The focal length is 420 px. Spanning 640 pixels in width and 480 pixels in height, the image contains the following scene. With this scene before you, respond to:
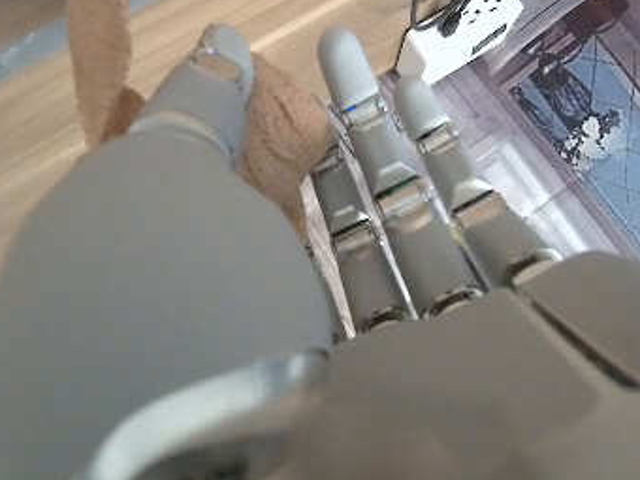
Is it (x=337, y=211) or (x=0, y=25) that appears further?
(x=0, y=25)

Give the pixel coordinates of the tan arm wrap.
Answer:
[100,2]

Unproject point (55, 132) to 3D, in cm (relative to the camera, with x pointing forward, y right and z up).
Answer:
(31.4, -19.6, 7.4)

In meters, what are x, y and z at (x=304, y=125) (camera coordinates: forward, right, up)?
(0.135, -0.005, 0.035)

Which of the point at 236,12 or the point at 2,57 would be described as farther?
the point at 236,12

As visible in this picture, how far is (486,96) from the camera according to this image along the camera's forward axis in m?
0.54

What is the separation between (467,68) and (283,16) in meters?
0.32

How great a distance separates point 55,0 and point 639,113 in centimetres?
61.4

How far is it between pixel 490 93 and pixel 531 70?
0.06 meters

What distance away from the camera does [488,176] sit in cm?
50.7

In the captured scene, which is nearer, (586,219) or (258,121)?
(258,121)

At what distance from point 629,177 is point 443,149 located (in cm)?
52.3

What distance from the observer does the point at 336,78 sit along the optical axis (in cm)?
13.1

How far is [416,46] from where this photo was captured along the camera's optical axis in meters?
0.47

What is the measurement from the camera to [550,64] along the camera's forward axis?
0.53 m

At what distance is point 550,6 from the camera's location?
20.81 inches

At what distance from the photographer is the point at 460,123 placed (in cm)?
52.9

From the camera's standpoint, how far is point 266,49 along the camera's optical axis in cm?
36.5
